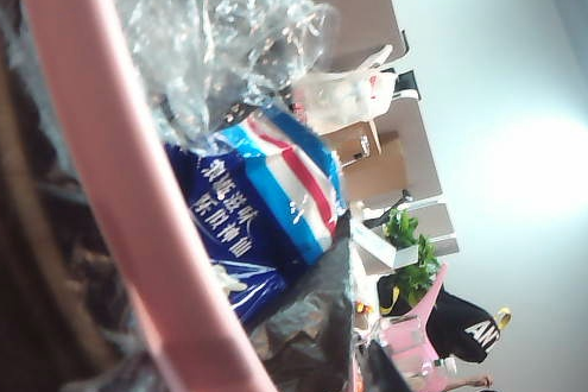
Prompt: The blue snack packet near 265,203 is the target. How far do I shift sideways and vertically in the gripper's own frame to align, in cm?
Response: left: 1.5 centimetres; down: 6.6 centimetres

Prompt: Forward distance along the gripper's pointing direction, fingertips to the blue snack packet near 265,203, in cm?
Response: around 14.0 centimetres

